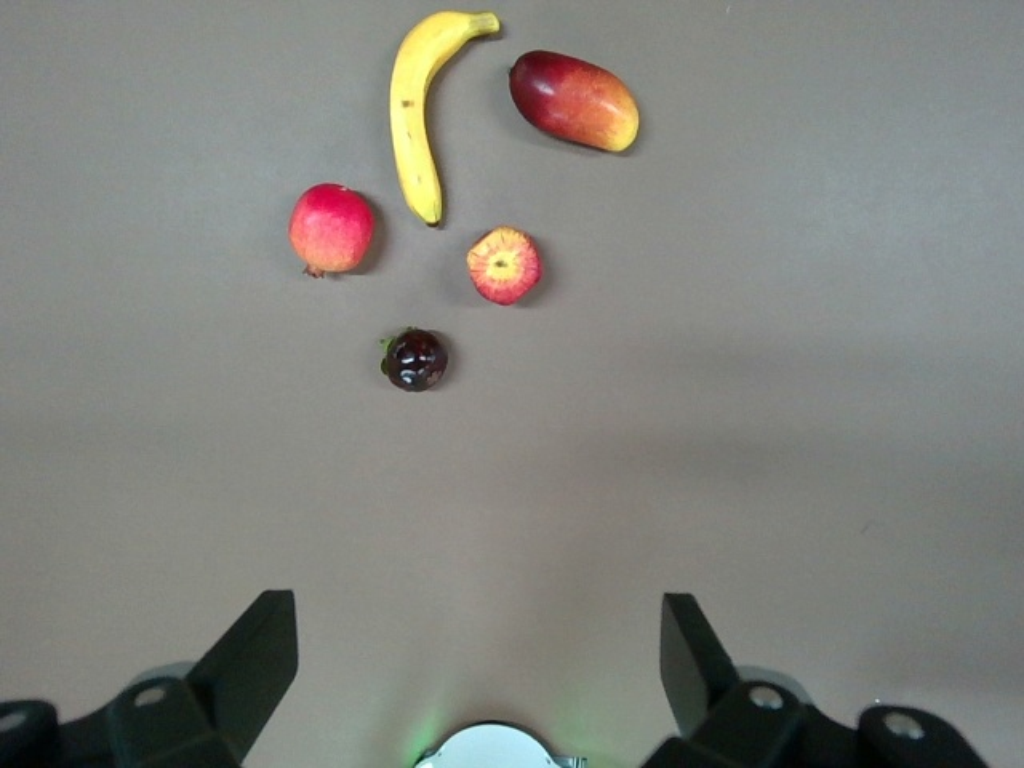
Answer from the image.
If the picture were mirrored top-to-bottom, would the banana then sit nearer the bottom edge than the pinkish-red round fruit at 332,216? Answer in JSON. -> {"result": "yes"}
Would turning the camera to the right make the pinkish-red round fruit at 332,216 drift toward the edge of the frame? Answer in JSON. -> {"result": "yes"}
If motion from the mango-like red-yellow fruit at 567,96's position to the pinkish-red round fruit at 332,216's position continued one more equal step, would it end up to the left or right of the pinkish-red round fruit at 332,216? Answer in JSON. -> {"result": "left"}
